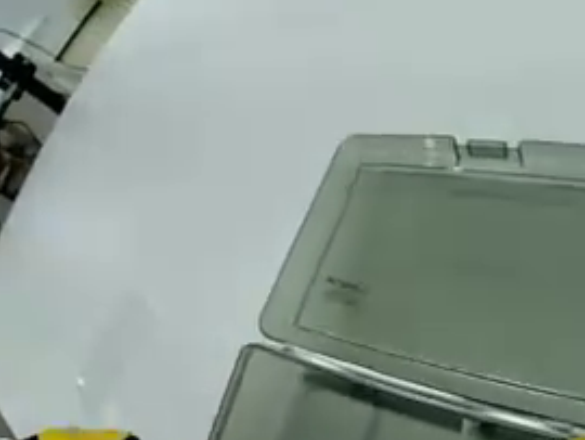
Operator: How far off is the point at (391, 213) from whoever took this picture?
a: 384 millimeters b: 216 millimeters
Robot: b
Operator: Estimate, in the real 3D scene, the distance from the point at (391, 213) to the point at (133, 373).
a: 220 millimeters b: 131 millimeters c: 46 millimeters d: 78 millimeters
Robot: a
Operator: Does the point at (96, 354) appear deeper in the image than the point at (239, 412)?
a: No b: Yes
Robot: b
